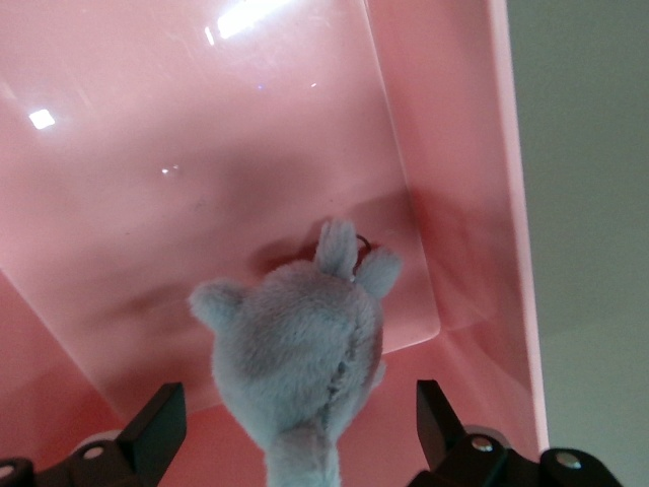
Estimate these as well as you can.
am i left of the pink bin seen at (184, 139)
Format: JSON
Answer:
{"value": false}
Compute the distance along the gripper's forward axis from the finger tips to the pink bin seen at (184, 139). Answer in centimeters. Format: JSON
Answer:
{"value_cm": 3.5}
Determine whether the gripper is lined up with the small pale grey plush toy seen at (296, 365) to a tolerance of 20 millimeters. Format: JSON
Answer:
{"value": true}
